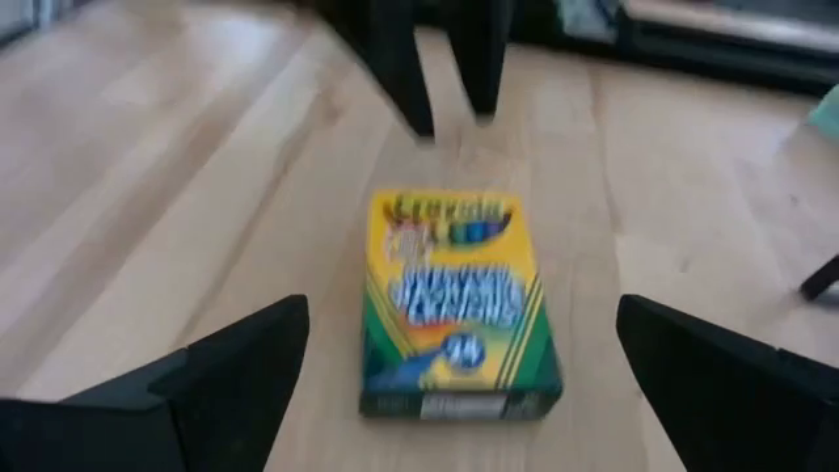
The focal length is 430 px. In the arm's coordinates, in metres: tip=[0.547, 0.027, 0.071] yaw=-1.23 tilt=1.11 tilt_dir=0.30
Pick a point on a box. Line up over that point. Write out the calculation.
Box: at (451, 304)
Going straight down, the gripper lands at: (441, 384)
Error right in the image: about 0.004 m
Error up in the image: about 0.030 m
Image right, in the arm's axes = (cos(yaw), sin(yaw)) = (cos(-1.23), sin(-1.23)) = (0.334, -0.942)
Image up, in the arm's axes = (-sin(yaw), cos(yaw)) = (0.942, 0.334)
Move = error right * image right + error up * image up = 0.004 * (0.334, -0.942) + 0.030 * (0.942, 0.334) = (0.030, 0.006) m
Goal = tip + move = (0.547, 0.027) + (0.030, 0.006) = (0.577, 0.033) m
Distance to move = sqrt(0.030^2 + 0.006^2) = 0.031 m
Lined up before moving (within 0.02 m)? 0.031 >= 0.02, so no
